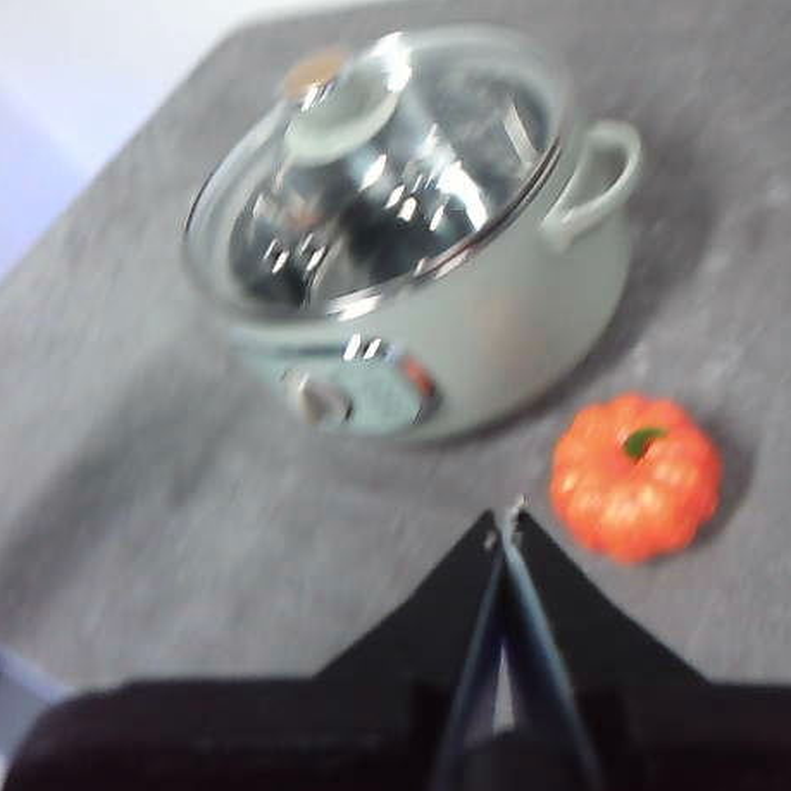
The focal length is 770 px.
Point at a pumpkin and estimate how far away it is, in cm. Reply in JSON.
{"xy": [636, 476], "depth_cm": 35.7}
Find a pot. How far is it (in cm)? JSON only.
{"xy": [459, 340], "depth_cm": 38.8}
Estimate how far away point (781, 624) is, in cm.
34.7
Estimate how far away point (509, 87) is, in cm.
46.2
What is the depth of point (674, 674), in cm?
8.2
